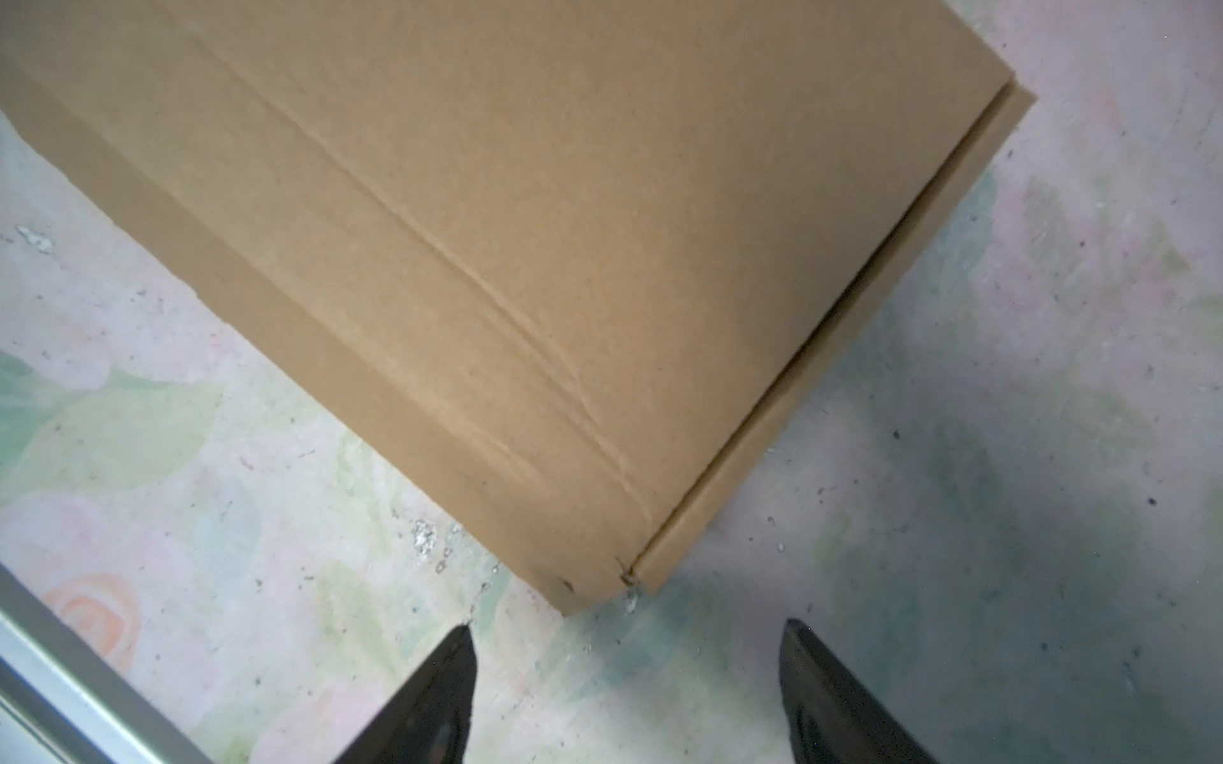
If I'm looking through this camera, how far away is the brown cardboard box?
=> Looks like 3.6 inches.
